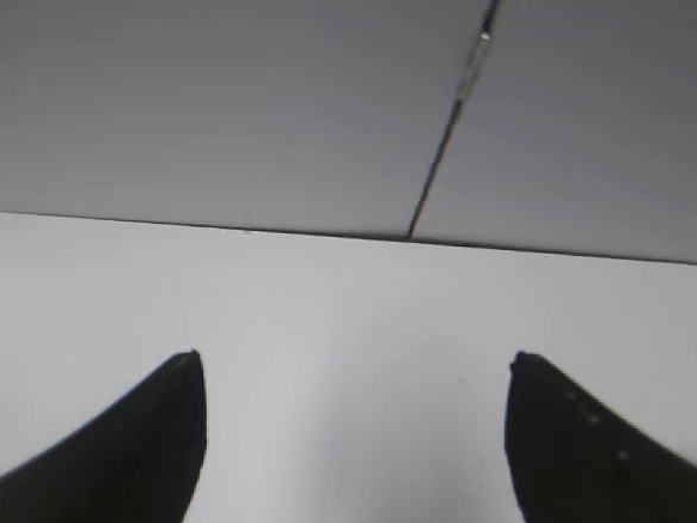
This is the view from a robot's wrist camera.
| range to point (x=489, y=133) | 32.3 cm. |
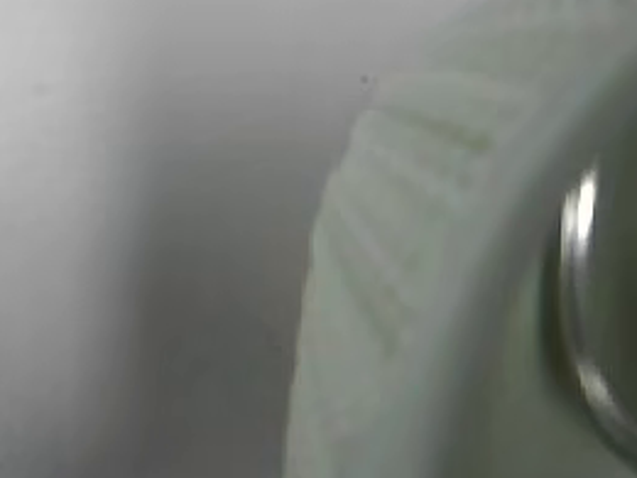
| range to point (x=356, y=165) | 18.9 cm. |
